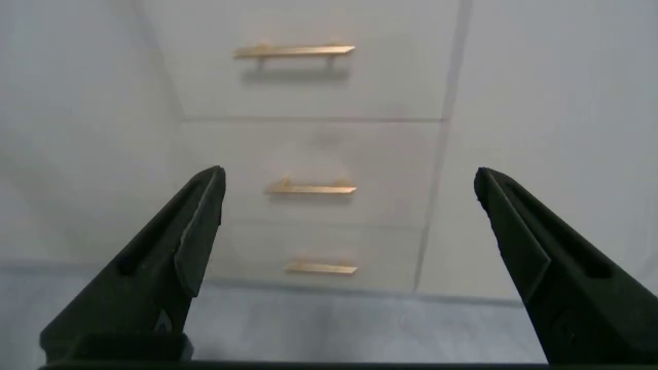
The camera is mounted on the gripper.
(1) From where this photo was taken, how far away is the drawers @ (307,144)?
Solution: 536 millimetres
(2) What's the camera's distance to the point at (417,19)?
Solution: 389 millimetres
(3) The point at (390,319) — depth?
Solution: 804 millimetres
(4) Note to self: check how much farther the point at (502,293) is from the camera than the point at (611,138).
Solution: 301 millimetres
(5) depth of the point at (245,260)
Solution: 797 millimetres
(6) Who's closer to the camera, the point at (460,321) or the point at (378,32)?
Solution: the point at (378,32)
